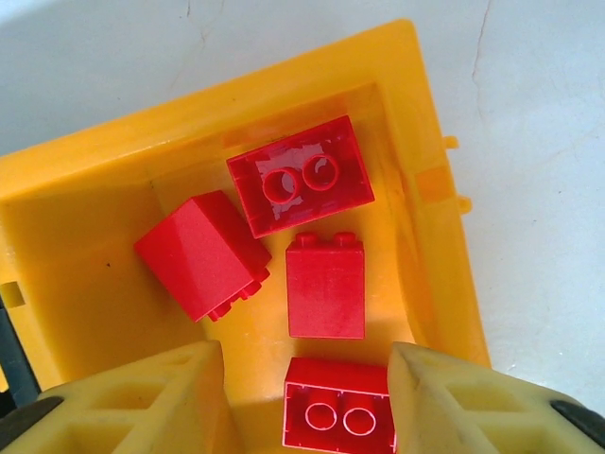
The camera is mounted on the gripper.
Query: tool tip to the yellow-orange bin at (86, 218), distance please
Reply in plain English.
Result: The gap from the gripper tips to the yellow-orange bin at (86, 218) is around 0.086 metres.
